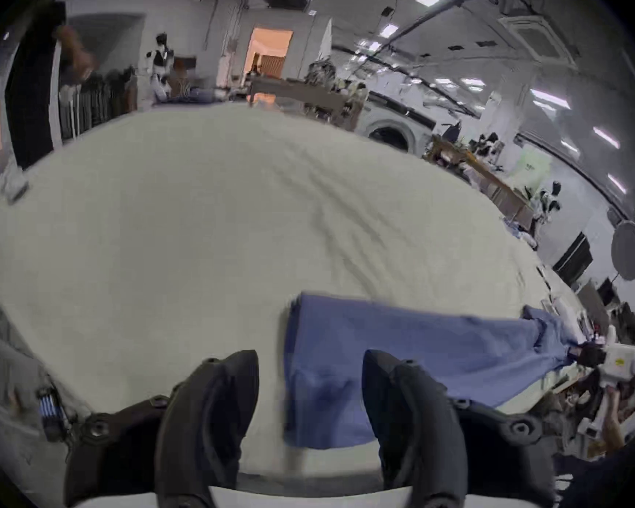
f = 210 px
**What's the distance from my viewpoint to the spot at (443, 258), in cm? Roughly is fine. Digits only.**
32

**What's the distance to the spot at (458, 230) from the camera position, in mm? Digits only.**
443

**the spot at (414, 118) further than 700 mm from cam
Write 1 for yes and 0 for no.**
1

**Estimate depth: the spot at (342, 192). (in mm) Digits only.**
367

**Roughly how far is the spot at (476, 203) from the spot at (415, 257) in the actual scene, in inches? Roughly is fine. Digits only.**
32

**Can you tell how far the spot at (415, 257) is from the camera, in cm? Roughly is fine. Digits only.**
29

